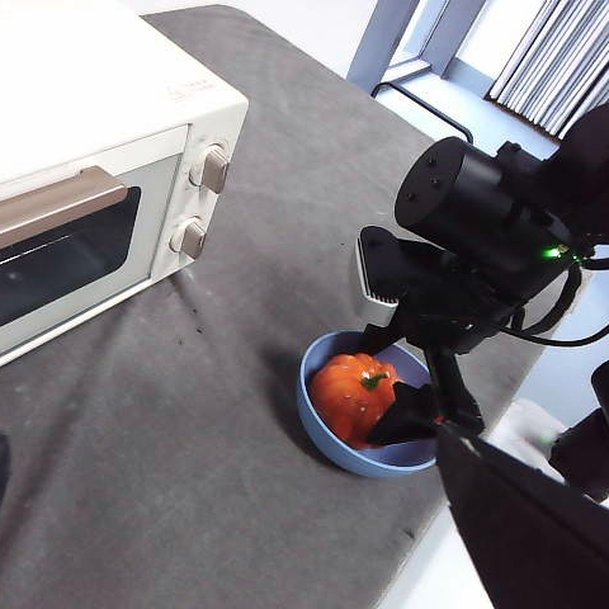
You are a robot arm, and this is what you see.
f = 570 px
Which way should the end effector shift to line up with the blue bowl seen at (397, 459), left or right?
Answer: right
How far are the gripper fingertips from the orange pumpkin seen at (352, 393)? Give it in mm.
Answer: around 365 millimetres
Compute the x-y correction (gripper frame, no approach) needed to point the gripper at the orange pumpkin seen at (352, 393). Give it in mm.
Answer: right 102 millimetres, then down 162 millimetres
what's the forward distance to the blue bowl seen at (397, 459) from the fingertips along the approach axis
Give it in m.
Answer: around 0.302 metres
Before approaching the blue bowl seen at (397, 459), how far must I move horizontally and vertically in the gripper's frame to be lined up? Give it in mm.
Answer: right 142 millimetres, then down 219 millimetres
